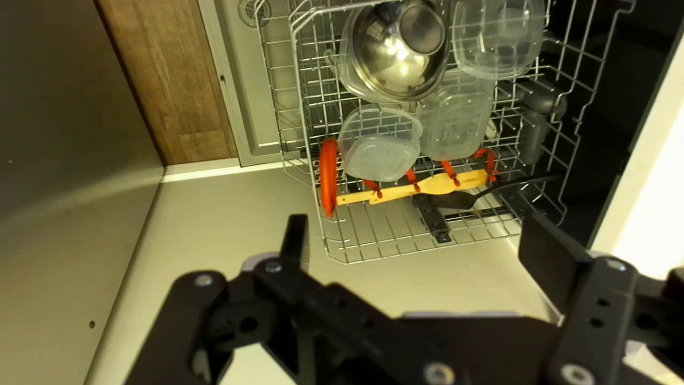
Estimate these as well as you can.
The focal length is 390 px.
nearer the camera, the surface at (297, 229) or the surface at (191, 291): the surface at (191, 291)
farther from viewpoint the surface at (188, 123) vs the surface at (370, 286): the surface at (188, 123)
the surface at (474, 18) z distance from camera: 69 cm
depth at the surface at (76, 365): 72 cm
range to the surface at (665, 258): 63 cm
